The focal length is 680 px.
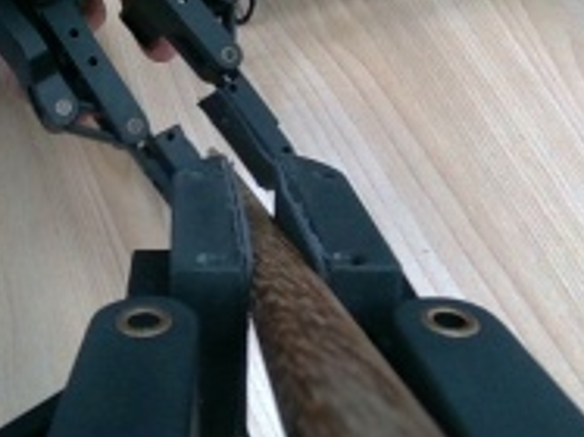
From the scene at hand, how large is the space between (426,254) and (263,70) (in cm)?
11.9

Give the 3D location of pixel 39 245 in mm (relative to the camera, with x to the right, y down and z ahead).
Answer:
(-108, 12, 278)

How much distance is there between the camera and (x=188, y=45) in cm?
22.8

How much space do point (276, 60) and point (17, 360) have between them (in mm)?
187

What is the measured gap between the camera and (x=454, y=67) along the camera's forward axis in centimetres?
34.5

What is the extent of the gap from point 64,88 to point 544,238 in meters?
0.205

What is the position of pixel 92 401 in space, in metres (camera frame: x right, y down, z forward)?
(-0.018, 0.017, 0.060)

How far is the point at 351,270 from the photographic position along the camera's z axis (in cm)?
8.2

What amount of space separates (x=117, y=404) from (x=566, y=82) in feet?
1.086

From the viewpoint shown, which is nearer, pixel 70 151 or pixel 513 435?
pixel 513 435

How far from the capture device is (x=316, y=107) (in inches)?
12.81

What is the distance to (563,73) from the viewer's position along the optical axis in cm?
34.9

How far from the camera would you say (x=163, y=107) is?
31.8 cm

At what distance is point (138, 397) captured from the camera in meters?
0.061

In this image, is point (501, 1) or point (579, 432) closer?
point (579, 432)

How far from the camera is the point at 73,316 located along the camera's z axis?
264mm

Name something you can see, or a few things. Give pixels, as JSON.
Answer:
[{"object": "stick", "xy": [345, 401]}]

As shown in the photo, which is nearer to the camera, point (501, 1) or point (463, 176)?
point (463, 176)
